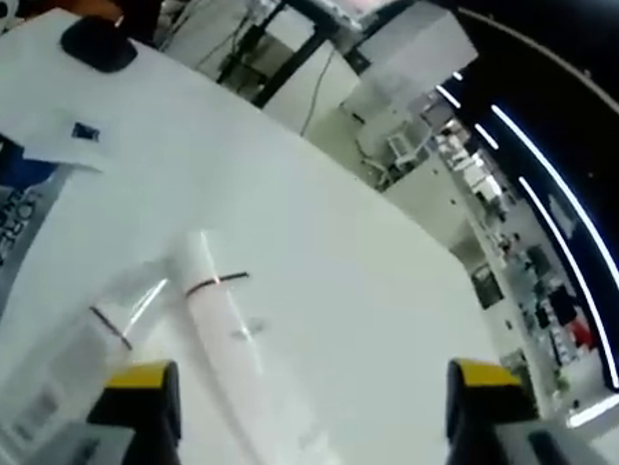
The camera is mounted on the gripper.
the desk near (368, 272) camera depth - 0.342 meters
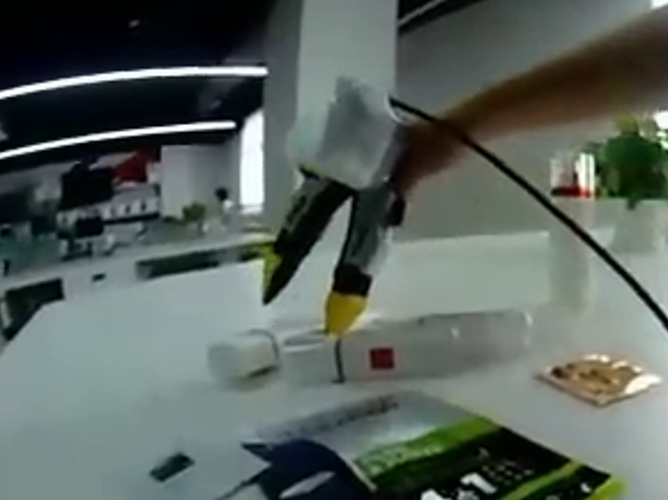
point (314, 61) camera depth - 2.967 meters
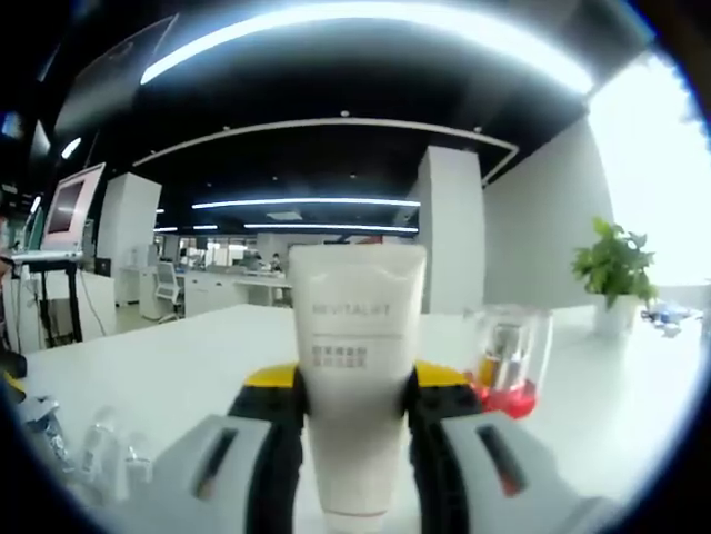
point (334, 195) camera depth - 4.403 meters
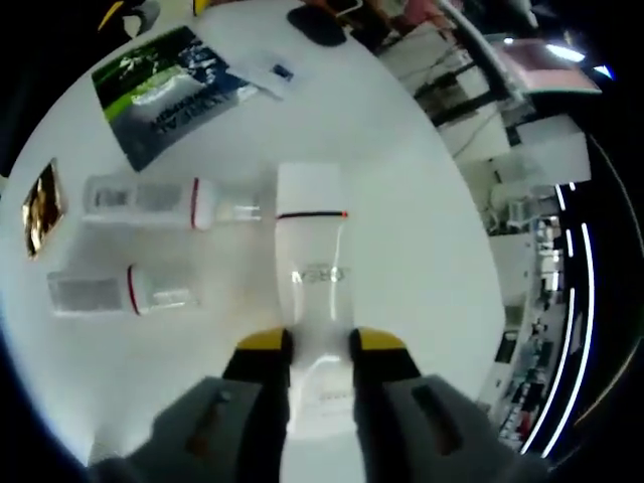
point (234, 239) camera depth - 0.132 meters
